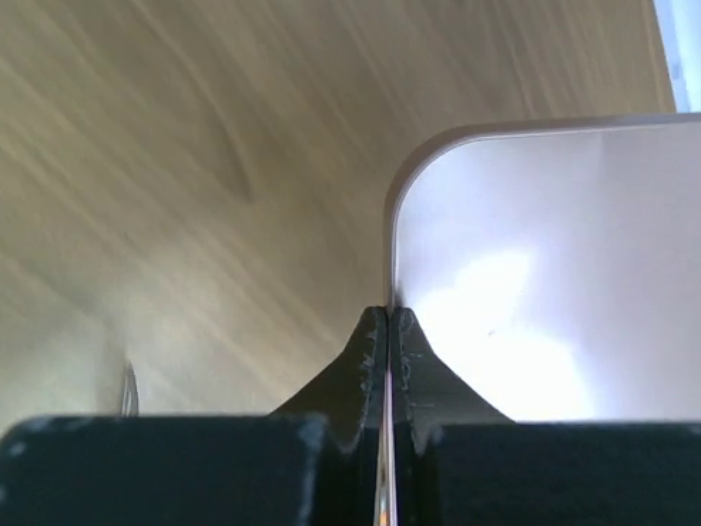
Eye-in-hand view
Q: I need to know which is nearer the camera, the surface at (57,238) or the surface at (623,6).
A: I'd say the surface at (57,238).
Q: Let me check the distance from the surface at (57,238) to the surface at (554,191). A rough figure will do.
A: Best guess: 18 cm.
Q: What distance is the surface at (554,191) from the camera at? A rough figure will do.
A: 14 cm or so.
Q: Report the depth value at the surface at (354,230). A rough figure will do.
A: The depth is 27 cm.
Q: Please identify which of the surface at (648,395) and the surface at (478,9) is nearest the camera.
A: It's the surface at (648,395).
